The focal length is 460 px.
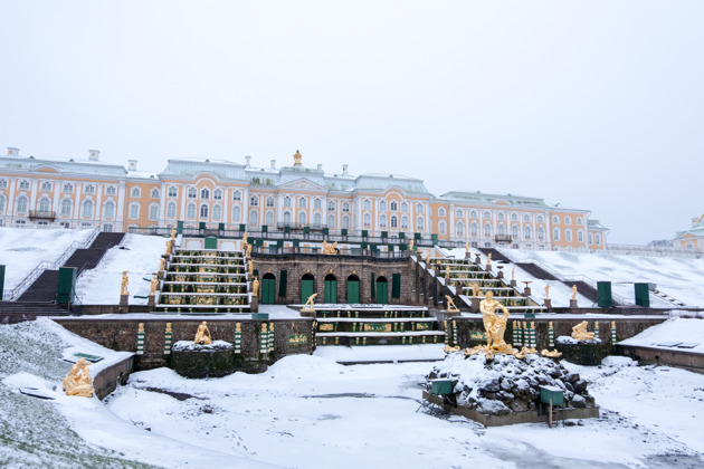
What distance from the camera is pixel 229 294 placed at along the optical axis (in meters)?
26.6

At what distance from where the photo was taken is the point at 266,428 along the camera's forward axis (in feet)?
40.7

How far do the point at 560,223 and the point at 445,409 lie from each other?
6849cm

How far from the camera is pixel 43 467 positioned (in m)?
5.64

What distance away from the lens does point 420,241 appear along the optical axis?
46.9m

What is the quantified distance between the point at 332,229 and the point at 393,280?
28.9 m

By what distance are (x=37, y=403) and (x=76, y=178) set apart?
6039cm

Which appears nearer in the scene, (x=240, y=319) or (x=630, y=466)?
(x=630, y=466)

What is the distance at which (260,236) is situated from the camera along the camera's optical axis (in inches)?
1758

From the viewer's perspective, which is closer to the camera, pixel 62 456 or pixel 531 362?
pixel 62 456

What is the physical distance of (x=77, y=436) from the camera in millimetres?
7957

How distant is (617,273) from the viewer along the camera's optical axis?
44344mm

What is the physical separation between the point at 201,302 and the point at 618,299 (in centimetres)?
2849

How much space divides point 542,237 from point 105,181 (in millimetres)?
65668

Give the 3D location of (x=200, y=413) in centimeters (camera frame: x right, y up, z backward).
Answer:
(-458, -542, -1379)

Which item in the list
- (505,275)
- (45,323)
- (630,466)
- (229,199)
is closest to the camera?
(630,466)

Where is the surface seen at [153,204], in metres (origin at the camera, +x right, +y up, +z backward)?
(-27.15, 4.05, -62.47)

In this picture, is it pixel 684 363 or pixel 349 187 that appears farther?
pixel 349 187

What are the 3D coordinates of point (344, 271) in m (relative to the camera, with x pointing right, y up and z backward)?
(-0.56, -2.90, -35.41)

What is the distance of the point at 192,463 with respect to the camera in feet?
23.7

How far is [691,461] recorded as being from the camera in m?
10.8

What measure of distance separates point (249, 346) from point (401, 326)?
9.04m

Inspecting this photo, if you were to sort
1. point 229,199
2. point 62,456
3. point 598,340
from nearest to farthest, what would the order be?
point 62,456
point 598,340
point 229,199
